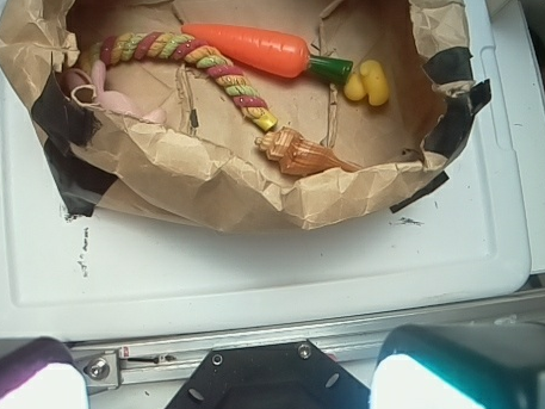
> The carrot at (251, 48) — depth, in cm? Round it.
29
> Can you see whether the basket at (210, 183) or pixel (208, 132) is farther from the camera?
pixel (208, 132)
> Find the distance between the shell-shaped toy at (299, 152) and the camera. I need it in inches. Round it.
11
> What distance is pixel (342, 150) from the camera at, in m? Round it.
0.30
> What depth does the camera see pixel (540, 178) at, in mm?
331
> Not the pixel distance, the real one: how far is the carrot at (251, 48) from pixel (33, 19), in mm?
146
